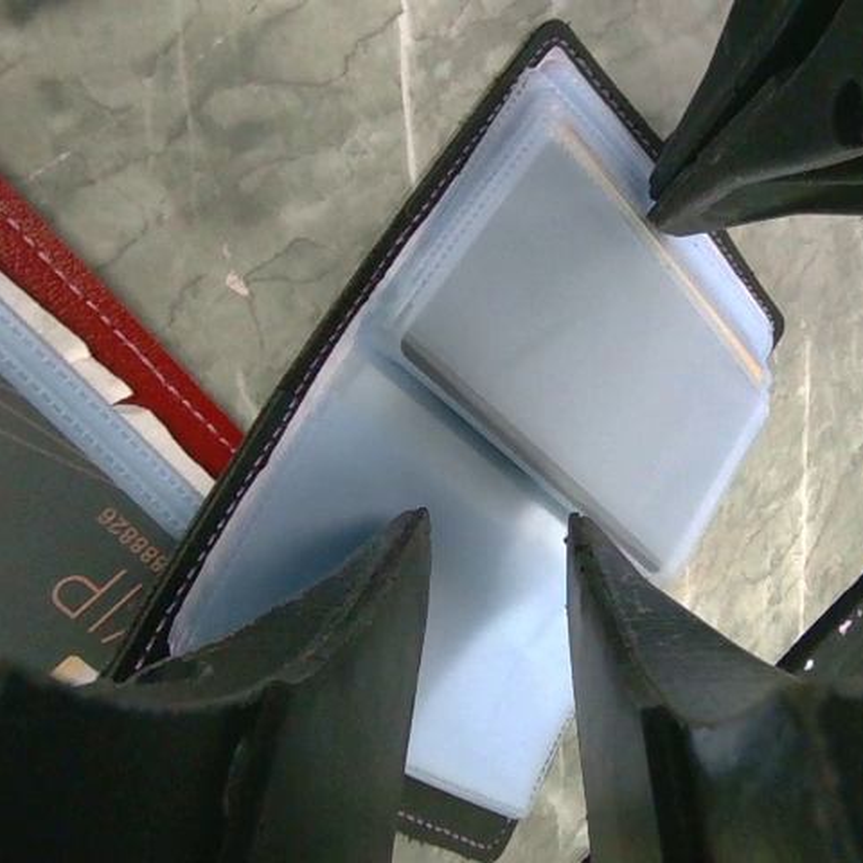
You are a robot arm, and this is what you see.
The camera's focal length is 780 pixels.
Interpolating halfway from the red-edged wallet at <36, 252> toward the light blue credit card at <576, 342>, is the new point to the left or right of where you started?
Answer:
right
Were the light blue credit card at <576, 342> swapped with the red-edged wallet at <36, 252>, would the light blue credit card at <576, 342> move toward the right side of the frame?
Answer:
no
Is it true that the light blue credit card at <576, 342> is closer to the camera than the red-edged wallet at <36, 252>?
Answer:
no
